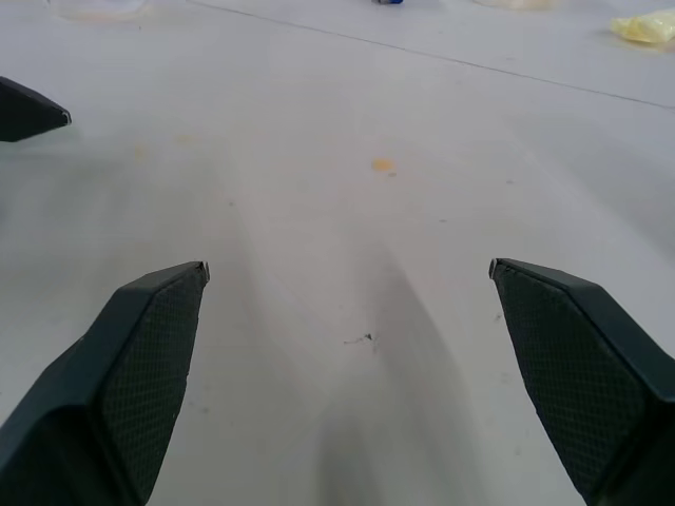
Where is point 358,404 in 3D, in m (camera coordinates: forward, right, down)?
(0.118, 0.008, 0.043)

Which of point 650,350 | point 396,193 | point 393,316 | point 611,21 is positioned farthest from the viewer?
point 611,21

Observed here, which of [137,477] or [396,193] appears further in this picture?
[396,193]

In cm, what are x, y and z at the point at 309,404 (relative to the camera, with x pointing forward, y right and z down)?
(11.7, -0.6, 4.3)

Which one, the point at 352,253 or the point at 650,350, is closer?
the point at 650,350

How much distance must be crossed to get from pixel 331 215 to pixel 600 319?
12.5 cm

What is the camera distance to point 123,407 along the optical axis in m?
0.061

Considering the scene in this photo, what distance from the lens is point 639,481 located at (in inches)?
2.30

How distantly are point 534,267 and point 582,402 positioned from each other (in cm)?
3.2

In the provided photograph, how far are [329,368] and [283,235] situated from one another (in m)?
0.064

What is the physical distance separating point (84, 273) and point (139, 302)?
0.097 m

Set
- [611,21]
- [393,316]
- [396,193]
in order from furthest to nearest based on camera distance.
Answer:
[611,21]
[396,193]
[393,316]

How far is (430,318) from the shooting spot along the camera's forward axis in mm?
140

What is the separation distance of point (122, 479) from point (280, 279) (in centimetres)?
9.4

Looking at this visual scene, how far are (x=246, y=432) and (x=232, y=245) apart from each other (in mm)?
78

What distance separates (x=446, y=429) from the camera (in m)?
0.113

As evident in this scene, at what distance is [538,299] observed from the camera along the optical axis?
0.082 metres

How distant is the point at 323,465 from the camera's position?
10.5 centimetres

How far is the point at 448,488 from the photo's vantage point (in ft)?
0.333

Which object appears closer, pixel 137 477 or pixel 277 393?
pixel 137 477

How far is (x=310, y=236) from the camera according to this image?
17.0 cm

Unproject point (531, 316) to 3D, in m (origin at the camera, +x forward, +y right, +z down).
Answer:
(0.085, 0.041, 0.013)

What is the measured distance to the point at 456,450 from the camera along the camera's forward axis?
0.355ft
